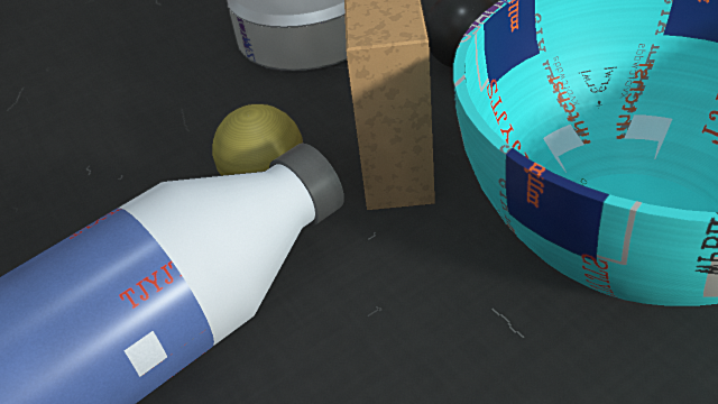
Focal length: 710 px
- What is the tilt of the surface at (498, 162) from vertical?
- 3 degrees
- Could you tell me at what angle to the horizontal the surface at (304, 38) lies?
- 90 degrees
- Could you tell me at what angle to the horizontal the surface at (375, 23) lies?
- 0 degrees
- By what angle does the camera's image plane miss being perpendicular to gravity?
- 47 degrees
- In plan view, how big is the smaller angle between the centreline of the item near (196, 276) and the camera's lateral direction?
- 42 degrees
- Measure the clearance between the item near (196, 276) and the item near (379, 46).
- 1.8 cm
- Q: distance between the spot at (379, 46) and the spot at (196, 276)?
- 10.2 cm
